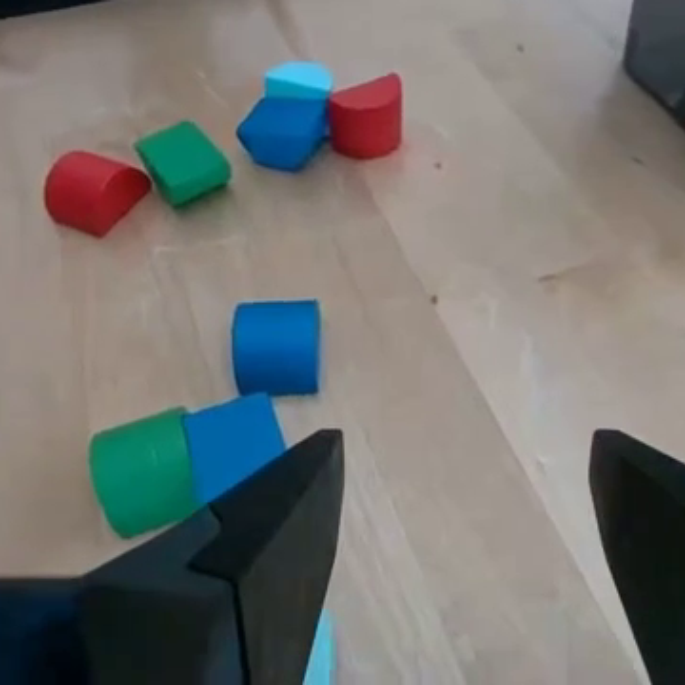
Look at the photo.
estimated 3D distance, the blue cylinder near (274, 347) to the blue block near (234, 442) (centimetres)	4.0
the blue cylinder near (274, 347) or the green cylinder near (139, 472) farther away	blue cylinder
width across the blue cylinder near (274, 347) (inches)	1.3
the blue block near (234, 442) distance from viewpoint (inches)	7.8
